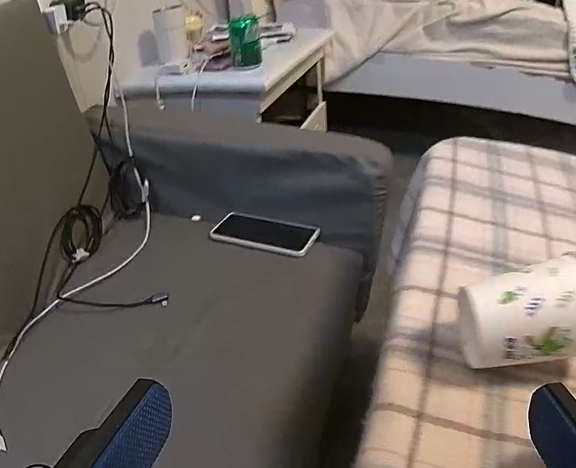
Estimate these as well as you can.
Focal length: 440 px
- the point at <119, 428> or the grey sofa at <8, 271> nearer camera: the point at <119, 428>
- the phone at <264, 234> camera distance: 0.688m
- distance camera to the point at <102, 216>: 0.736m
- spatial distance the phone at <264, 234> to the grey sofa at <8, 271>: 0.407m
